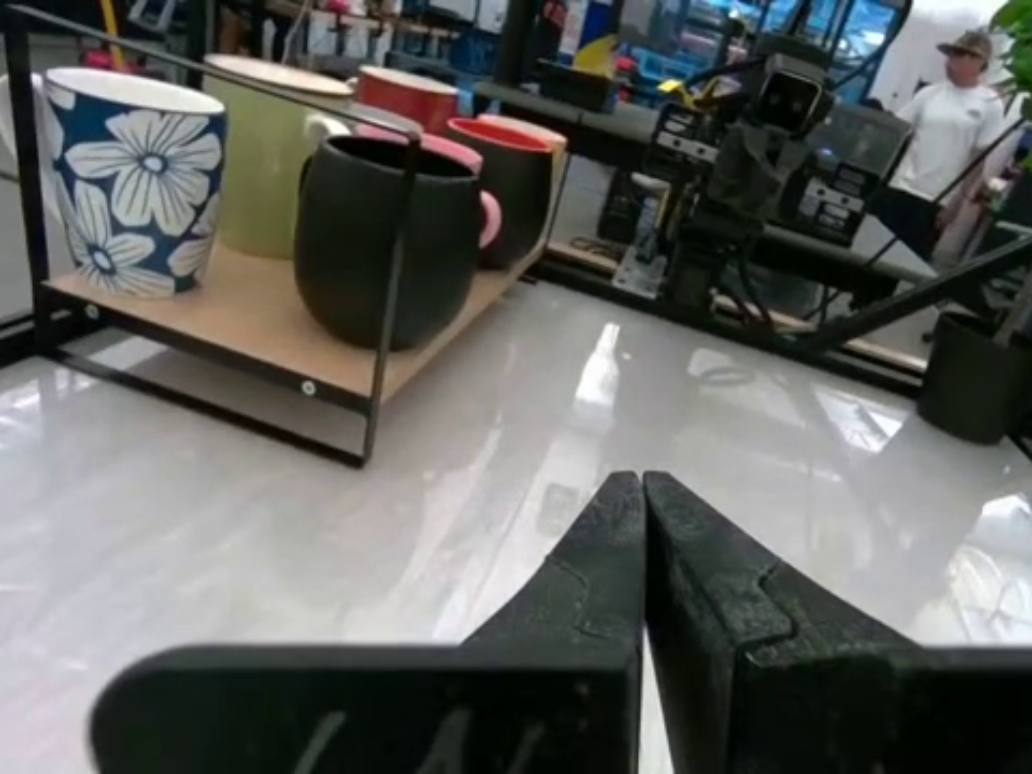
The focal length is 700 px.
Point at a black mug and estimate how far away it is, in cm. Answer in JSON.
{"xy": [351, 175], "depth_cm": 34.4}
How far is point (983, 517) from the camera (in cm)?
53.4
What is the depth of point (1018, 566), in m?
0.480
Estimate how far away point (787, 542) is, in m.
0.432
